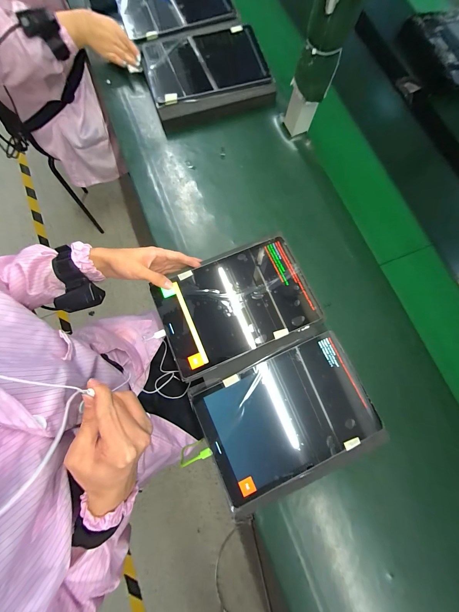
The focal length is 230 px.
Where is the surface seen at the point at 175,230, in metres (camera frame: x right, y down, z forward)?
(-0.107, -0.151, 0.464)

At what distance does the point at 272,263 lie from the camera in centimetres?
41.2

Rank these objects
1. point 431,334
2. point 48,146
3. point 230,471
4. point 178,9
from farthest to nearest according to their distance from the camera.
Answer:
point 48,146 → point 178,9 → point 431,334 → point 230,471

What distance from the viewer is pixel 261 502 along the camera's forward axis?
0.35m

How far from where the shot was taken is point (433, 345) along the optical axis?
0.43 meters

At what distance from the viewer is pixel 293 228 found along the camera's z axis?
458mm

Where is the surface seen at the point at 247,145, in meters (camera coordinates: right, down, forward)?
(0.040, -0.347, 0.502)

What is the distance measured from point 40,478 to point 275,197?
1.760 ft

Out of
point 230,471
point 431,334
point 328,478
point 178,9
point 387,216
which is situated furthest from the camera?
point 178,9

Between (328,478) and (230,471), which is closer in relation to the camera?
(230,471)

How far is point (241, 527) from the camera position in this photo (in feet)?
3.27

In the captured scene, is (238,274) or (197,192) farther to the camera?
(197,192)

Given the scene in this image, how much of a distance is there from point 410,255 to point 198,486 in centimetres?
114.2

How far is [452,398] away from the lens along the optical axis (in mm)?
402

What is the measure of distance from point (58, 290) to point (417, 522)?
26.31 inches

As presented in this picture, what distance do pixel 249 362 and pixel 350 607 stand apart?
361 mm

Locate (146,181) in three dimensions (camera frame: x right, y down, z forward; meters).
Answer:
(-0.175, -0.261, 0.489)

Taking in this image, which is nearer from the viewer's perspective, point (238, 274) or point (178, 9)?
point (238, 274)

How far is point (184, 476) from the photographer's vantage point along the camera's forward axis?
1.02 metres

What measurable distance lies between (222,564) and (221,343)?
113.1 centimetres

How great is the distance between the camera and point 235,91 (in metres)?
0.51

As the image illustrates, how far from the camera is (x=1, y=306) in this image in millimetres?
233

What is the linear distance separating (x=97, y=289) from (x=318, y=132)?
0.56 metres
